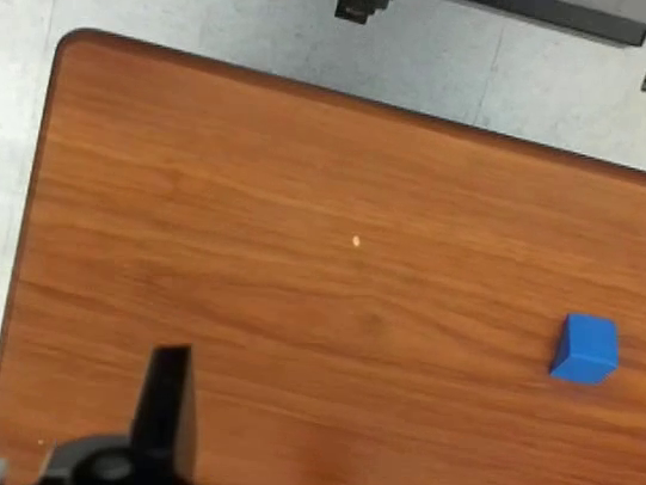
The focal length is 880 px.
**Depth estimate for the blue wedge at (586, 347), please. Report lengths in cm.**
52 centimetres

**distance from camera to pixel (459, 202)? Report lengths in cm.**
52 centimetres

**How far away from the viewer does pixel (361, 84) sit? Report lengths in cm.**
126 centimetres

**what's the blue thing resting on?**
the blue block is sitting on the brown wooden table.

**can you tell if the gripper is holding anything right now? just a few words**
no, nothing visible in it

**Which one's further back, pixel (414, 406) or pixel (270, 4)?**
pixel (270, 4)

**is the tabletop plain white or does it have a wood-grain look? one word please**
wood-grain

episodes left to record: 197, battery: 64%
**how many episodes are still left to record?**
there are 197 episodes left to record.

